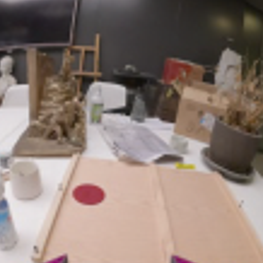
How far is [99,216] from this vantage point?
50.0 centimetres

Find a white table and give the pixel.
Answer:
(261, 213)

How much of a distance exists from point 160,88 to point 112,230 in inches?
87.30

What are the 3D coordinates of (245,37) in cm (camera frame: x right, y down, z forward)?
(171.9, -156.9, 264.9)

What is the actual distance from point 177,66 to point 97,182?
219.8 cm

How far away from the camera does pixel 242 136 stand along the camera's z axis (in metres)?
0.749

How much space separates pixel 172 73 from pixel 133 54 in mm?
627

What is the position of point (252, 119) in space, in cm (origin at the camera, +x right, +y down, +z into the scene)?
(53.0, -8.1, 82.5)

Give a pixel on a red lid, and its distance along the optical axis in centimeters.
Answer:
(88, 194), 57.3 centimeters

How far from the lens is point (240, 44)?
8.871 ft

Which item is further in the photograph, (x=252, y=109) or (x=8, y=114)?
(x=8, y=114)

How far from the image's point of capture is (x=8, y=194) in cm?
51.4

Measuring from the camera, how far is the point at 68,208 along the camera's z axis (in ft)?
1.651

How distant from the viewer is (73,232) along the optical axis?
43.0 centimetres

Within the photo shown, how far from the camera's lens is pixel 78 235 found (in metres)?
0.425

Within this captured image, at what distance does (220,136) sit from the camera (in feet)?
2.635

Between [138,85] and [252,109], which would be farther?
[138,85]

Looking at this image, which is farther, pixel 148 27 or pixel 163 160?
pixel 148 27

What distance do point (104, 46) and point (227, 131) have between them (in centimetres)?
239.5
